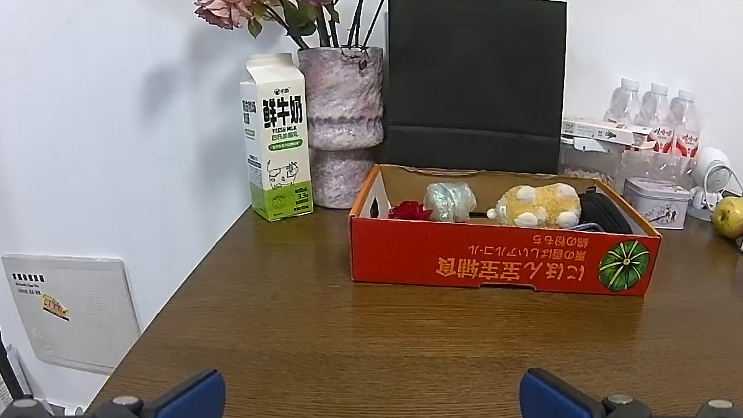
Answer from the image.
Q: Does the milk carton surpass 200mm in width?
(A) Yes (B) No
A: B
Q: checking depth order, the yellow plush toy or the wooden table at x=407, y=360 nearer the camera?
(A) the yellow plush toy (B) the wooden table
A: B
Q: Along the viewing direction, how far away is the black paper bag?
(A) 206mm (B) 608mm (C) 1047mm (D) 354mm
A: B
